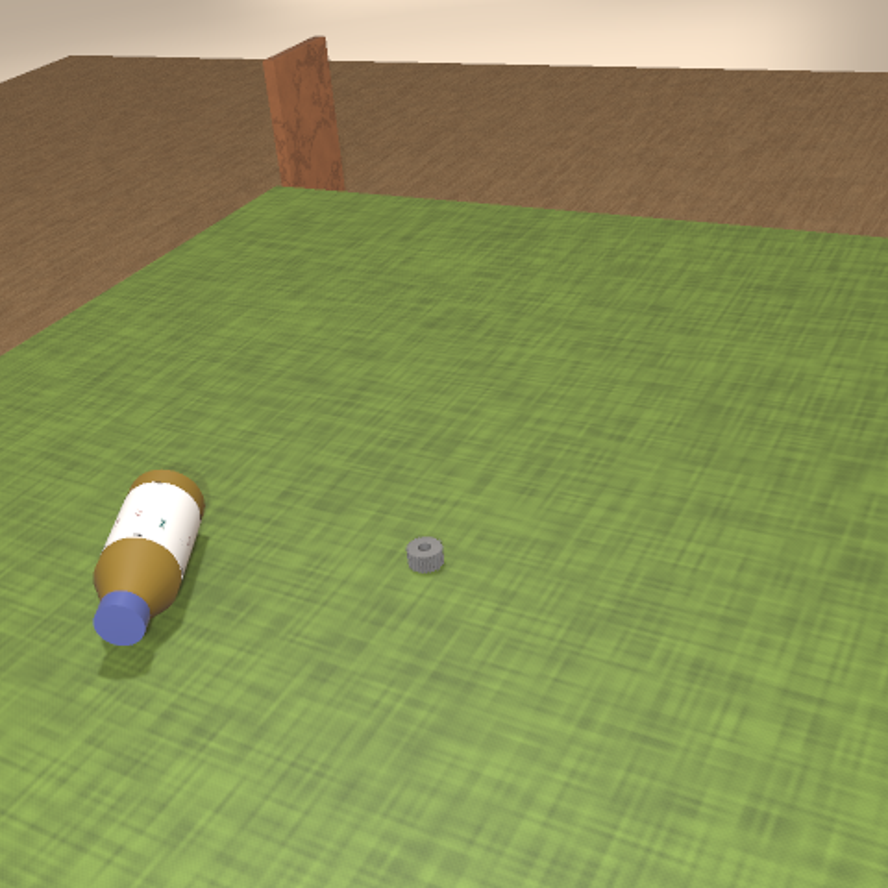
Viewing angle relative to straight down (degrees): 59
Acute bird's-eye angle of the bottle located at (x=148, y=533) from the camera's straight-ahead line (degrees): 4
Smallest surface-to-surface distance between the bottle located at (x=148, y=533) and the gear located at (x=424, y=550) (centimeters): 13.5
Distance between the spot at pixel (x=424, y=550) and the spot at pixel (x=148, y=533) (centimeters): 16.9
